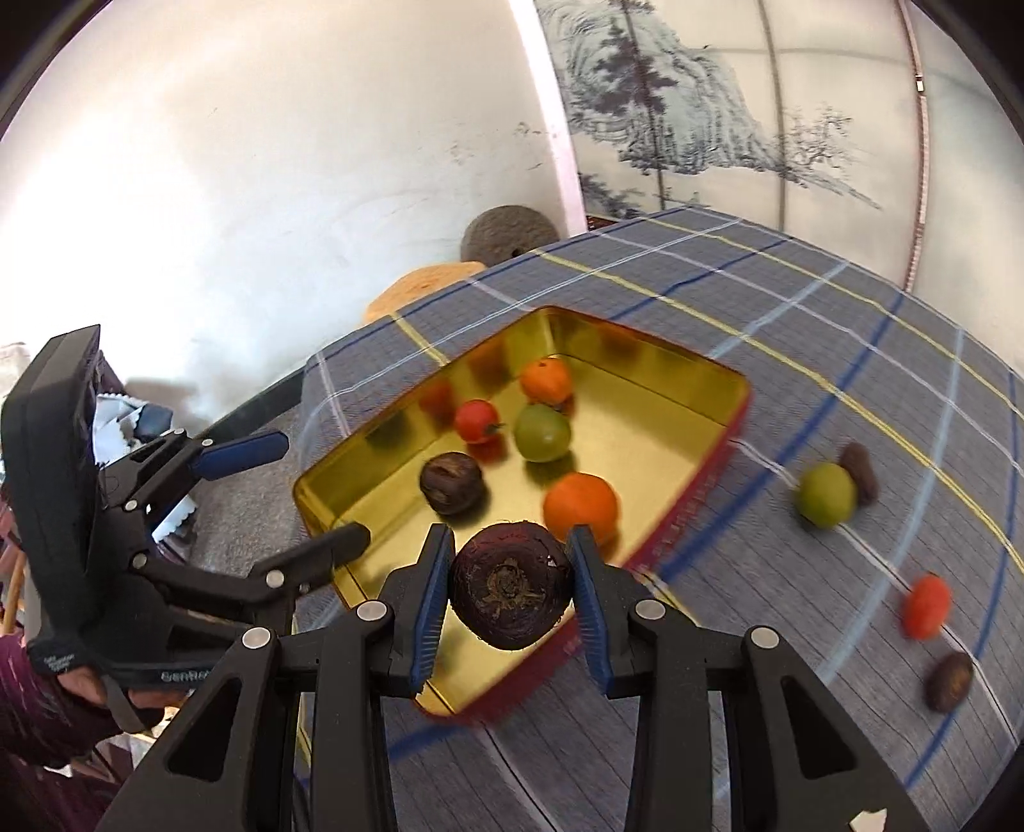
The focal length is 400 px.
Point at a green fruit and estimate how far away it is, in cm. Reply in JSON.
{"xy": [542, 434], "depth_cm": 23.3}
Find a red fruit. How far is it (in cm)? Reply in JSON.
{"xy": [478, 420], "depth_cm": 25.9}
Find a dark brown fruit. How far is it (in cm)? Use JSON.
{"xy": [510, 579], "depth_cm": 9.8}
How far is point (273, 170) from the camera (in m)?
1.033
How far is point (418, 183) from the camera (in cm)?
132.4
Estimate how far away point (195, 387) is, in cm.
134.9
